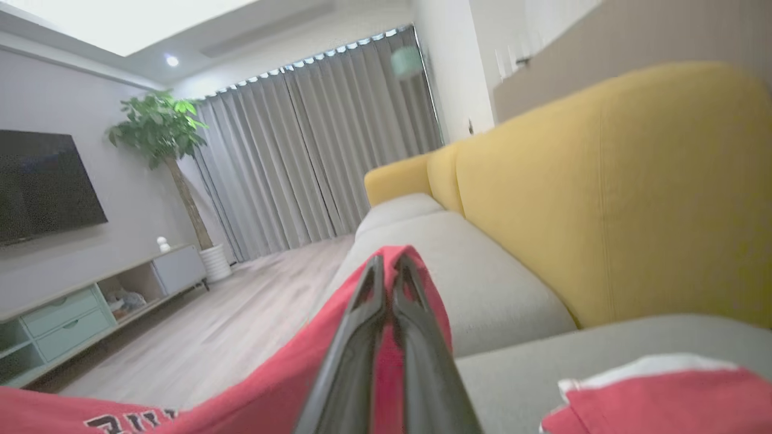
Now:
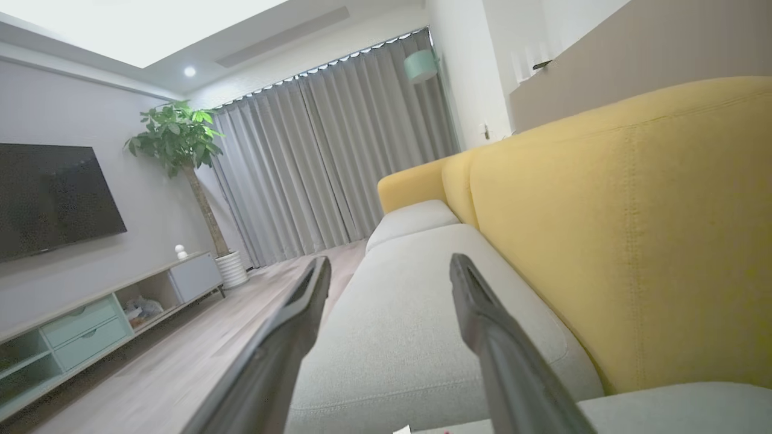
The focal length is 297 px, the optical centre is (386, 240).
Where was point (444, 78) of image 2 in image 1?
[429, 75]
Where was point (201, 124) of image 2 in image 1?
[184, 115]
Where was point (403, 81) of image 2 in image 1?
[389, 77]
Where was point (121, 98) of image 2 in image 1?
[101, 86]
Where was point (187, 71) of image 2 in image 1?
[170, 61]
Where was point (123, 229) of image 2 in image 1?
[103, 220]
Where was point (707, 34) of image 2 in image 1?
[668, 28]
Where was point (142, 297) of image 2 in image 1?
[123, 289]
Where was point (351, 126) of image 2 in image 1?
[337, 120]
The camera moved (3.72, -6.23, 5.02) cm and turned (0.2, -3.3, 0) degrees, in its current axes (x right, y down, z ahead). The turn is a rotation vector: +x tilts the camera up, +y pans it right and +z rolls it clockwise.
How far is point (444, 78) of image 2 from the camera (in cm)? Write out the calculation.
In image 1: (429, 75)
Lens distortion: small
With the camera's turn undone = (429, 75) rotated by (-0.2, 3.3, 0) degrees = (447, 75)
Disparity in x = 447 - 444 = 3 px, too small to triangulate
Estimated depth ~ 301.0 cm
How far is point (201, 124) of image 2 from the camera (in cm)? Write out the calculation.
In image 1: (184, 115)
Lens distortion: small
With the camera's turn undone = (184, 115) rotated by (-0.2, 3.3, 0) degrees = (208, 121)
Disparity in x = 208 - 201 = 7 px, too small to triangulate
Estimated depth ~ 291.3 cm
